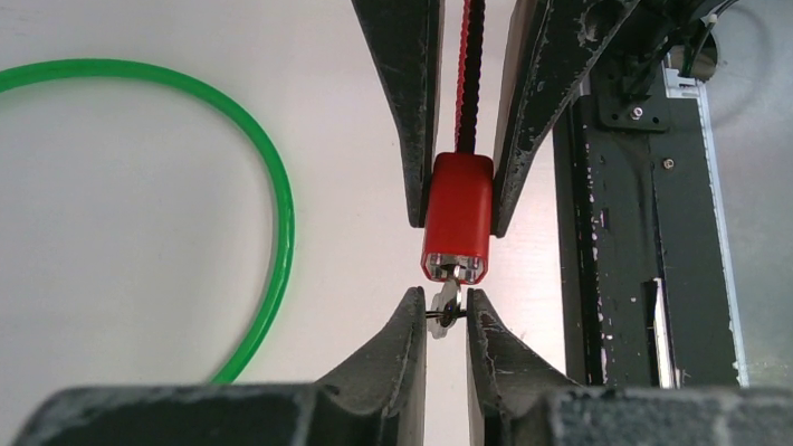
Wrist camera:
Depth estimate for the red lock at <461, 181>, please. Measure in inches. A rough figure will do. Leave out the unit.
5
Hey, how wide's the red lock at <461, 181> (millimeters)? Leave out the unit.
17
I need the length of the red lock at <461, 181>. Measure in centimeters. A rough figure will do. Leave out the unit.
3
